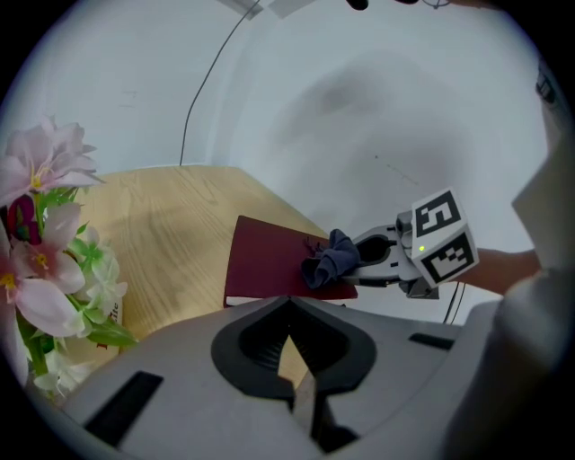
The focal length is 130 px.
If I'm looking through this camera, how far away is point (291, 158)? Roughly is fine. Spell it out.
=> Forty-five centimetres.
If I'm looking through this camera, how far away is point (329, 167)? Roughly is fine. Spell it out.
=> Thirty-nine centimetres.
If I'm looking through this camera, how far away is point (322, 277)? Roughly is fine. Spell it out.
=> Sixteen centimetres.
